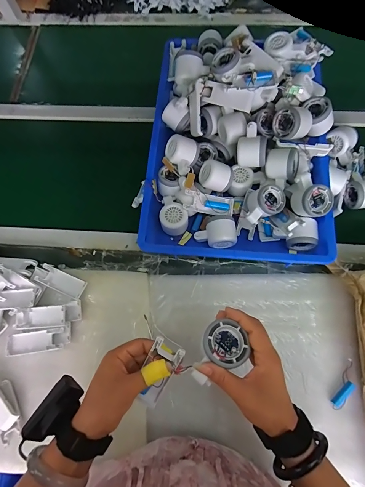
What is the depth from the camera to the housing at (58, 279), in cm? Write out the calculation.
Edges: (34, 269), (83, 291)
Actual size parallel to the image plane ≈ 10.9 cm
Apparent size = √((83 − 34)² + (291 − 269)²) = 54 px
Focal length ≈ 270 px
Distance = focal length × actual size ÷ apparent size = 270 × 10.9 ÷ 54 = 54.5 cm
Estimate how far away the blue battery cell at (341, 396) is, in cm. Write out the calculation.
Edges: (352, 382), (333, 408)
Actual size parallel to the image plane ≈ 5.5 cm
Apparent size = √((352 − 333)² + (408 − 382)²) = 32 px
Distance = focal length × actual size ÷ apparent size = 270 × 5.5 ÷ 32 = 46.4 cm
